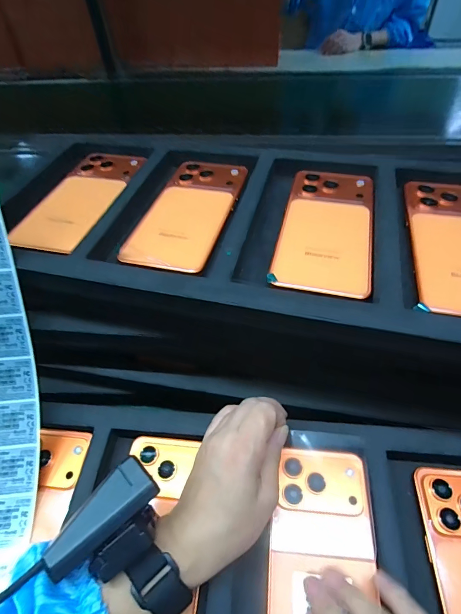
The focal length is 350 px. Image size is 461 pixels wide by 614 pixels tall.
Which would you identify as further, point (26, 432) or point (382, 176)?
point (382, 176)

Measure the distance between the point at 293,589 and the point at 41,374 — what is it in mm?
264

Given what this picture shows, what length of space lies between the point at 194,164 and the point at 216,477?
0.30 meters

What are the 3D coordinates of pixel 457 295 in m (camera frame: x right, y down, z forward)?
(0.160, -0.008, 0.249)

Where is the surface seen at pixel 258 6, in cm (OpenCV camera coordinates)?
(8.0, -86.0, 100.7)

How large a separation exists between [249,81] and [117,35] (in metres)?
0.41

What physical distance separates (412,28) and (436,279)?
153.7cm

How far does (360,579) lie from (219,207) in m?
0.31

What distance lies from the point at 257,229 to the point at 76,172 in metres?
0.21

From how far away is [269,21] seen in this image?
1.05 meters

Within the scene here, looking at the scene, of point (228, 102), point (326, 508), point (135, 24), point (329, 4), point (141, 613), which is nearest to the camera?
point (141, 613)

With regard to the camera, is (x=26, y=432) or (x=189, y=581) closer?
(x=189, y=581)

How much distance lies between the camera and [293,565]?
0.25 metres

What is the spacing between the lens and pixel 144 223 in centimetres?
31.7

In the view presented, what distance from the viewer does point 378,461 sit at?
0.28 meters

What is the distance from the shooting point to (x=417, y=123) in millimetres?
1577

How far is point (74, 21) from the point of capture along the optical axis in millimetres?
1180

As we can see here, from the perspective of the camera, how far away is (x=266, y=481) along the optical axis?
0.25 meters

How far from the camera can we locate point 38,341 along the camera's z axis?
0.30 m

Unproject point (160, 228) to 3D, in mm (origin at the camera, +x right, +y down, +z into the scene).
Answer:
(-61, -69, 311)

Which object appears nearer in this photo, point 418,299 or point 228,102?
point 418,299

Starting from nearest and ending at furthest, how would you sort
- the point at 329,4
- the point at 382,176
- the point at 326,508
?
1. the point at 326,508
2. the point at 382,176
3. the point at 329,4

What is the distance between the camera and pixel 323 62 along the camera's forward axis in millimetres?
1169
